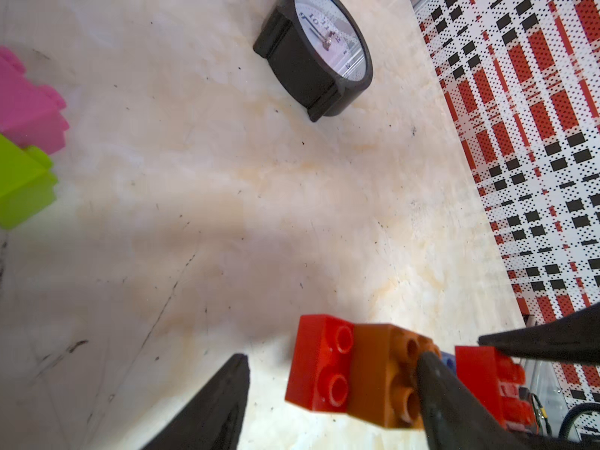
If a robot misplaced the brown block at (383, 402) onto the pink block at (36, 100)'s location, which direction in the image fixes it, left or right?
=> Right
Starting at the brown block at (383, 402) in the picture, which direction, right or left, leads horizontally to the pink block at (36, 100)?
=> Left
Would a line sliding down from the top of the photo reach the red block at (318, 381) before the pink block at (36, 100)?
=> No
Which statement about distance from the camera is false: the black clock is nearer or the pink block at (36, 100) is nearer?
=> The black clock is nearer
